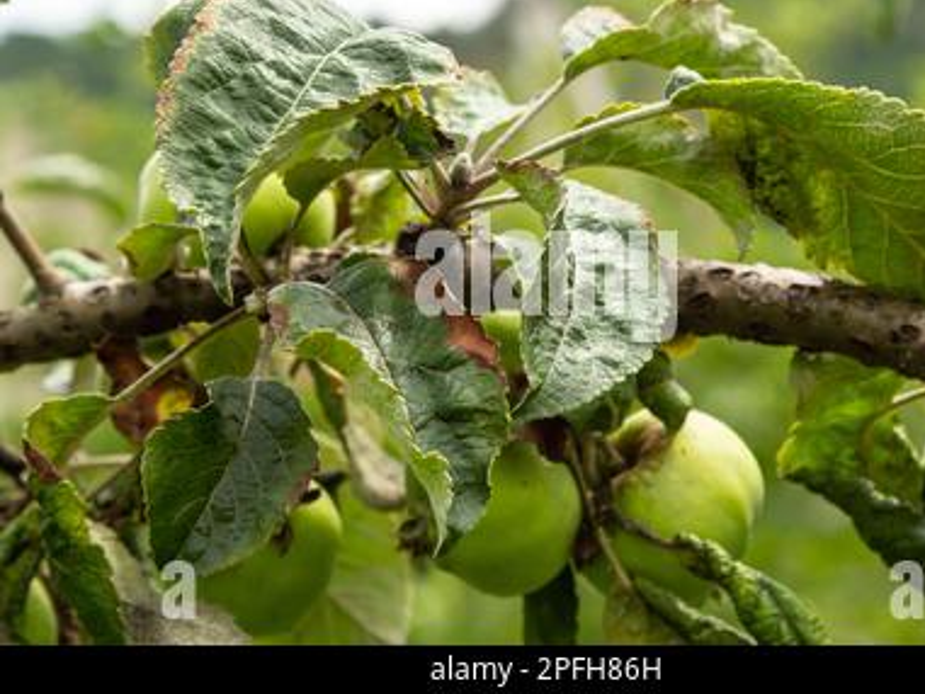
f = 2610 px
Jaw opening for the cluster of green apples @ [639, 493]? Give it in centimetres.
7.2 centimetres
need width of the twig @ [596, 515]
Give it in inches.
0.1 inches
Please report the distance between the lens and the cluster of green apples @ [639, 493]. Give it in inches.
22.8 inches
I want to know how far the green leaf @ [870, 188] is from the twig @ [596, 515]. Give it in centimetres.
10.3 centimetres
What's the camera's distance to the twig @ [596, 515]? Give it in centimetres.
58.4 centimetres
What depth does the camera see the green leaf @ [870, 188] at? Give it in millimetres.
535 millimetres
